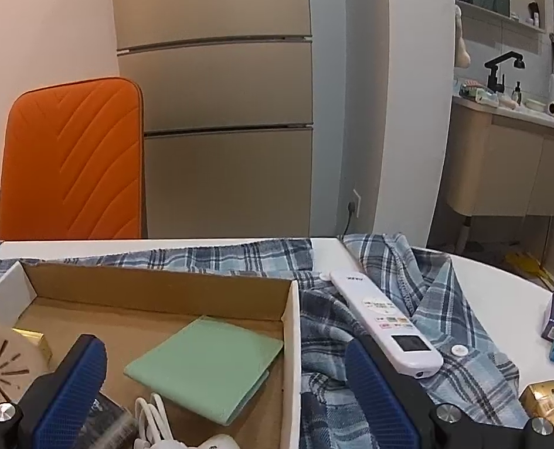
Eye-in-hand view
How far are the point at <408, 267> and the point at <119, 181> from each other? Use inches. A rough figure will do.
=> 16 inches
In the actual world, the point at <274, 272> is how far from the point at <115, 201>? Use inches. A rough figure will do.
=> 12 inches
Find the depth of the point at <408, 267>. Use inches. A rough figure will do.
=> 13 inches
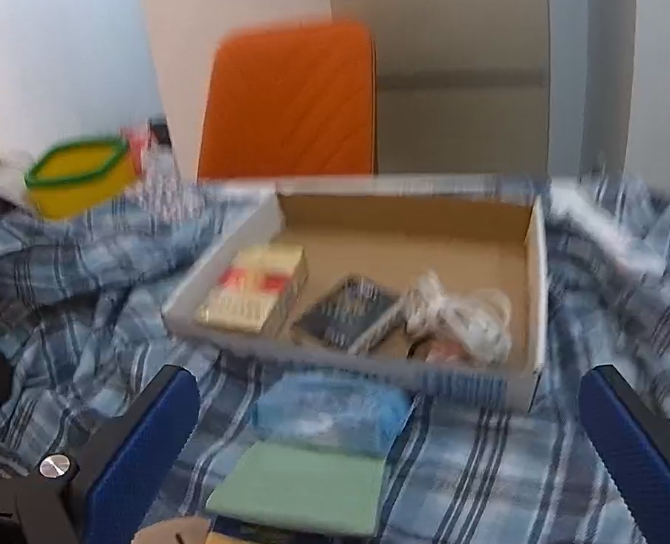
How far are the point at <227, 199> and the point at <137, 251> from each other? Use inches. A rough figure will do.
=> 6 inches
In the actual world, the point at <452, 77> is how far from the point at <215, 430>? Use inches. A rough figure will do.
=> 39 inches
Find the depth of the point at <137, 251>. Use inches. A rough figure will do.
=> 16 inches
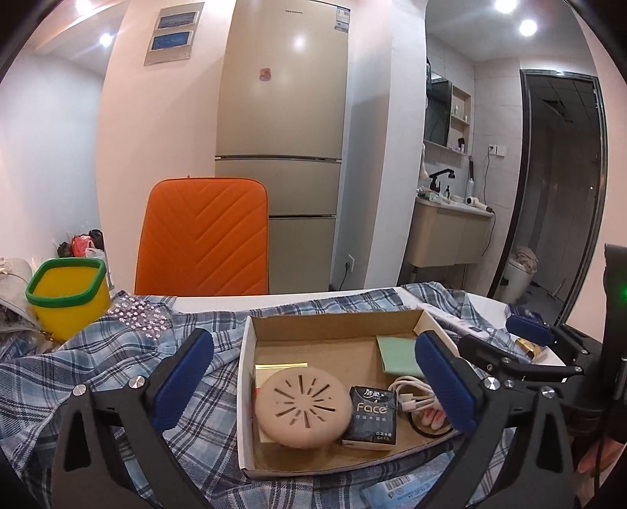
How far are the point at <374, 134> and the point at <390, 441> from each other? Use inches. A rough figure will do.
=> 52 inches
In the actual world, the point at <377, 324> is how far from the point at <213, 120>? Use inches. A rough figure will do.
=> 55 inches
Find the depth of the point at <374, 134>. Use inches. A rough figure will do.
=> 45 inches
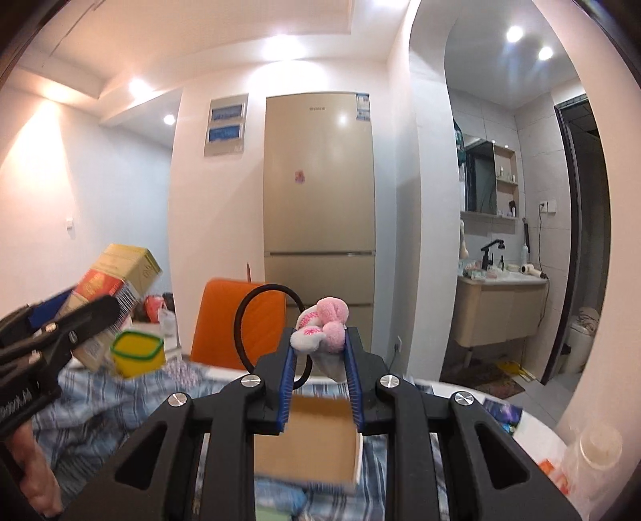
How far are the point at <254, 99> and the point at <499, 148> from each other? Use inches. A rough figure will do.
=> 77 inches
In the actual world, the point at <180, 112> is how far from the point at <287, 300>? Use inches. A rough figure will do.
=> 71 inches
Find the depth of the point at <287, 300>. Use inches. A rough figure will do.
=> 46 inches
